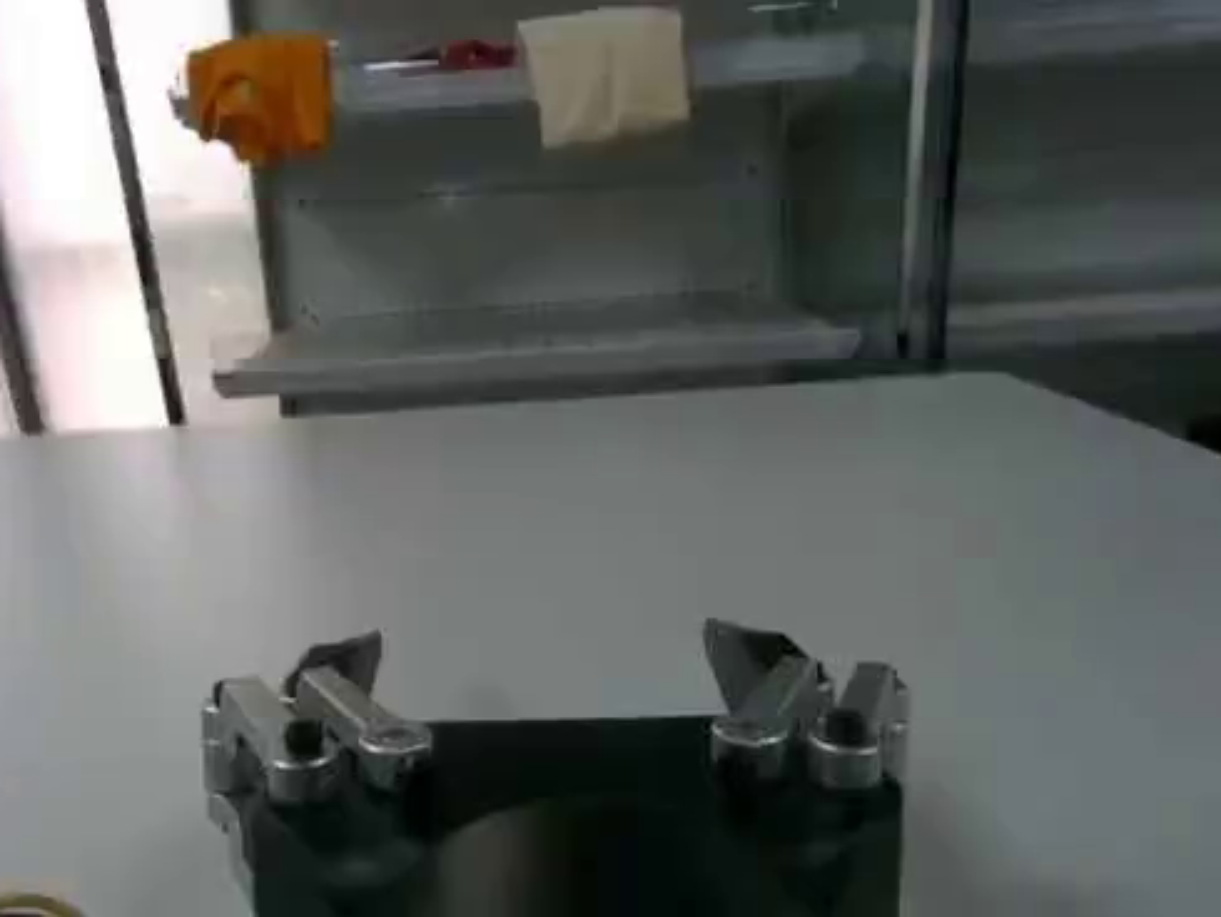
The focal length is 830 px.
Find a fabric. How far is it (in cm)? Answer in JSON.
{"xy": [604, 56], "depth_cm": 103.2}
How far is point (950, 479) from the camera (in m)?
0.41
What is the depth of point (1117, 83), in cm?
134.8
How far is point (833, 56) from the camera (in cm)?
104.6
